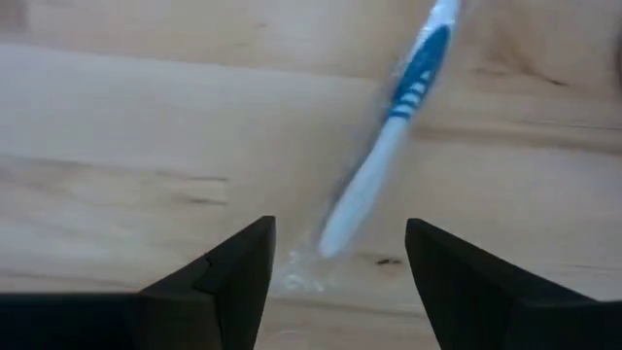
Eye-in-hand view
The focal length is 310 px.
Please report the left/right offset of the loose toothbrush at pixel x=389, y=146 from the gripper. Report lengths in cm. To be in line with the loose toothbrush at pixel x=389, y=146, the fingertips should slide 1.9cm right.
Distance from the jaw tips to the loose toothbrush at pixel x=389, y=146 along the approach axis in cm? To be level with the loose toothbrush at pixel x=389, y=146, the gripper must still advance 2.1cm.
In the gripper frame, how far must I translate up or down so I'm aligned with the loose toothbrush at pixel x=389, y=146 in cm? The vertical component of the loose toothbrush at pixel x=389, y=146's offset from the gripper axis, in the wrist image, is 2.4cm up.
